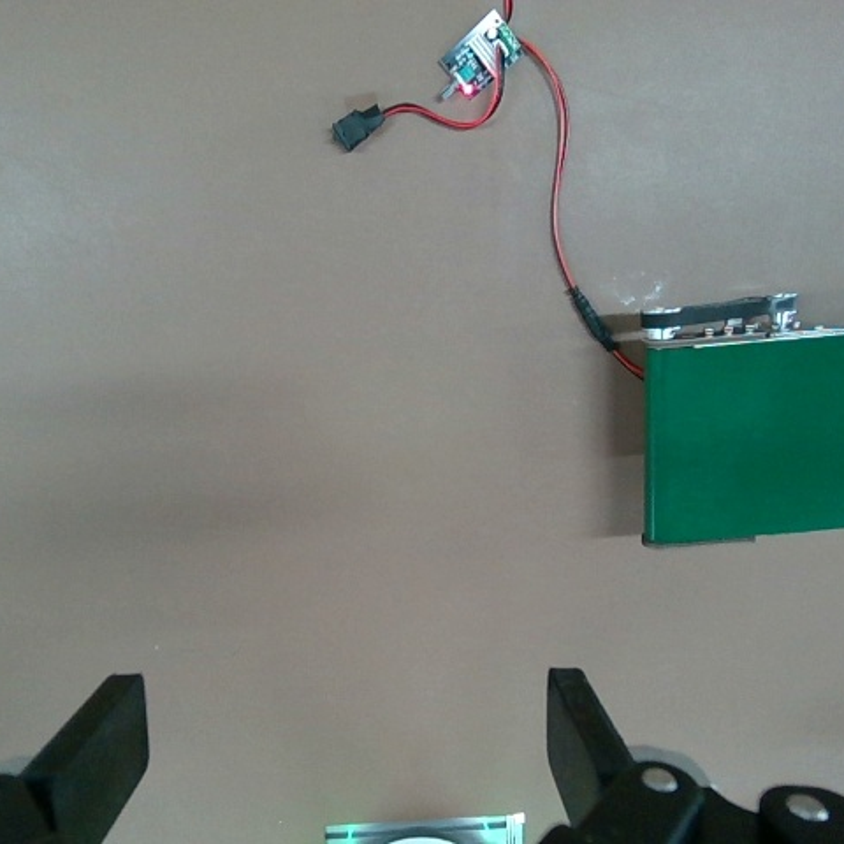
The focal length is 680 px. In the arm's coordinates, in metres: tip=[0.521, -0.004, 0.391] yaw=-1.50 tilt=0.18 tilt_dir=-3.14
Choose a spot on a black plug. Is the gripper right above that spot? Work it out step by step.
Black plug: at (356, 127)
Spot straight below the gripper: (386, 374)
Gap right in the picture: about -0.018 m
Gap up in the picture: about 0.184 m
Picture right, in the arm's axes = (cos(yaw), sin(yaw)) = (cos(-1.50), sin(-1.50)) = (0.071, -0.997)
Picture up, in the arm's axes = (-sin(yaw), cos(yaw)) = (0.997, 0.071)
Move = gap right * picture right + gap up * picture up = -0.018 * (0.071, -0.997) + 0.184 * (0.997, 0.071) = (0.182, 0.031) m
Target = tip + move = (0.521, -0.004) + (0.182, 0.031) = (0.703, 0.027) m
Distance to move = sqrt(0.182^2 + 0.031^2) = 0.185 m
Lined up (within 0.02 m)? 0.185 >= 0.02, so no
